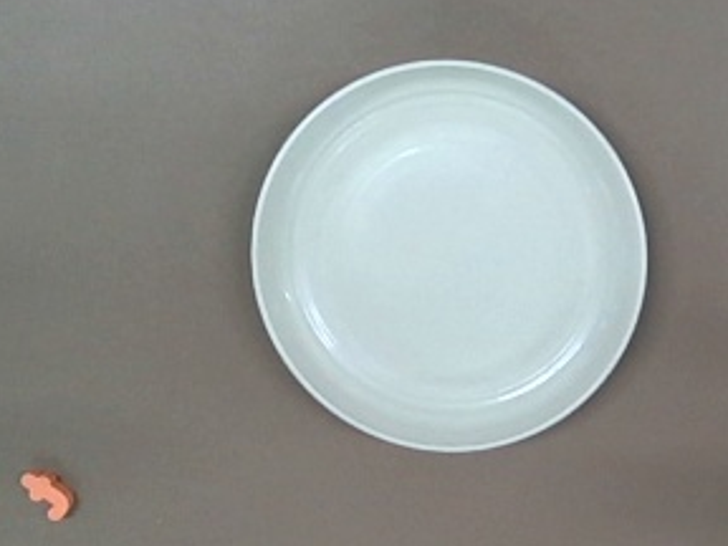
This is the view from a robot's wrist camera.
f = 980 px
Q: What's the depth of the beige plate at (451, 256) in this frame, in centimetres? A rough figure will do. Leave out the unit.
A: 51
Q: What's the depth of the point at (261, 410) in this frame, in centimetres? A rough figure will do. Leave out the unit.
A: 55
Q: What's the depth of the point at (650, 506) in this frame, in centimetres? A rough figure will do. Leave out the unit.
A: 52
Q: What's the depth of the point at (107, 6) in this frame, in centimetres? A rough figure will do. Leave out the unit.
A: 53
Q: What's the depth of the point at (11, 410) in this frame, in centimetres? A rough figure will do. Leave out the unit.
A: 58
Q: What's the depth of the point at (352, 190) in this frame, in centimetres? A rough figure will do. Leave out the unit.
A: 52
